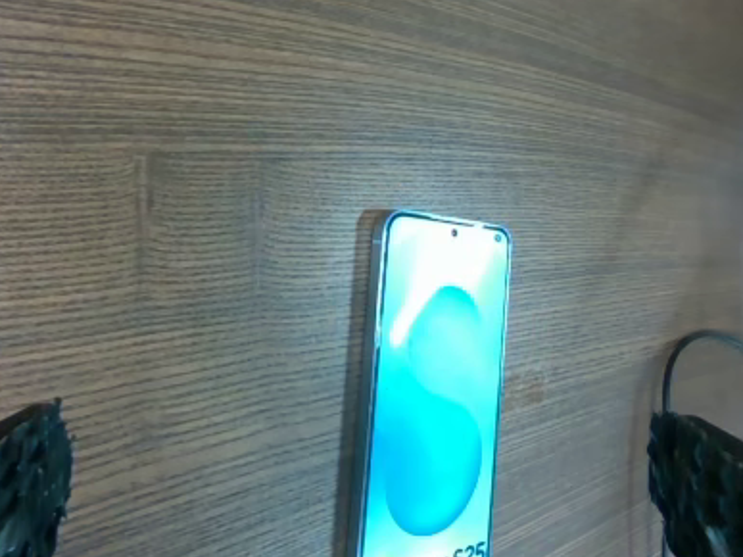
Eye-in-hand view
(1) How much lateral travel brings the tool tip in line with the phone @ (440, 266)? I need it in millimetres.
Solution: 27 mm right, approximately.
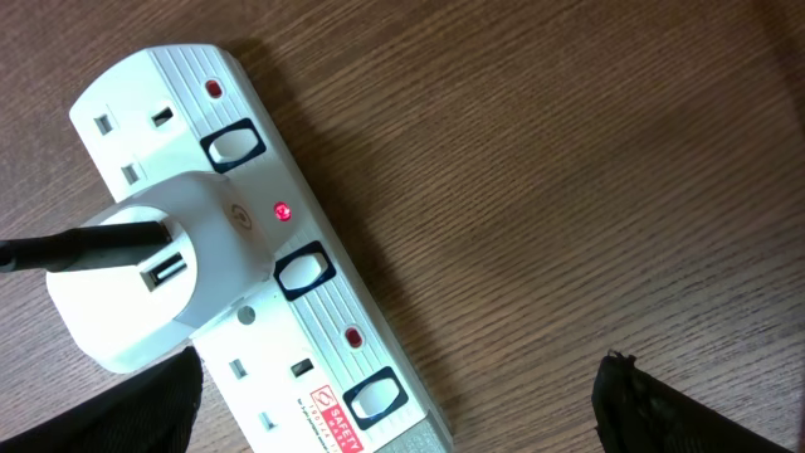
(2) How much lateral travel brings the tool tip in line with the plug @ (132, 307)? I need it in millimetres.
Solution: 80 mm left, approximately.
